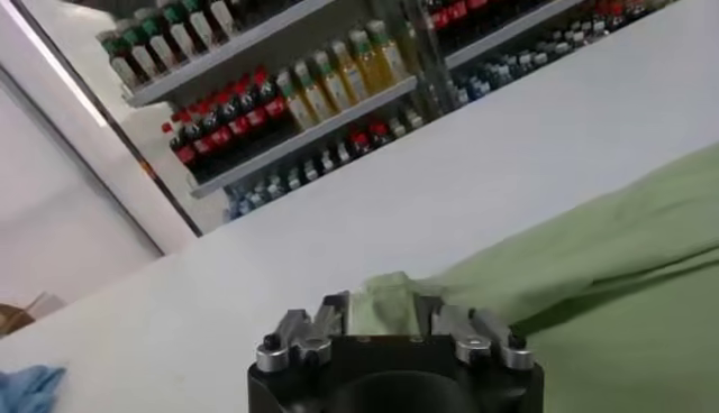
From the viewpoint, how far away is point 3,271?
198.6 cm

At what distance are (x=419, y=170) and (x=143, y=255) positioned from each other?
2.041 metres

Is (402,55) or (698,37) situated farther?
(402,55)

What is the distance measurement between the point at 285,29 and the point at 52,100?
1.168 m

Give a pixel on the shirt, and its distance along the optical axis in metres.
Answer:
[607, 258], 0.254 metres

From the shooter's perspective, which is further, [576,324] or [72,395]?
[72,395]

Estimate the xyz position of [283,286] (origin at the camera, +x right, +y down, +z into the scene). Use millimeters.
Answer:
(-86, 84, 419)

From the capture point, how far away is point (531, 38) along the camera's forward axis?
1.462 meters

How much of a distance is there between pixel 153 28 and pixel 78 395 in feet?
3.612

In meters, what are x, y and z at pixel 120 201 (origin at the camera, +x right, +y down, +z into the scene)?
(-1.244, -0.057, 1.915)

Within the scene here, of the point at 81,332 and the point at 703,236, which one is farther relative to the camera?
the point at 81,332

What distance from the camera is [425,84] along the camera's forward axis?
3.938 feet

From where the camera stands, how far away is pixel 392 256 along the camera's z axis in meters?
0.377

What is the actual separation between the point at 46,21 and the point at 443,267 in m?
1.956

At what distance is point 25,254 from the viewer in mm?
1961

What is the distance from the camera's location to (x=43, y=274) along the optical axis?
2.027 meters

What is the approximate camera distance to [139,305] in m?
0.547

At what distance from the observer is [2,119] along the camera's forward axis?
1.667 m
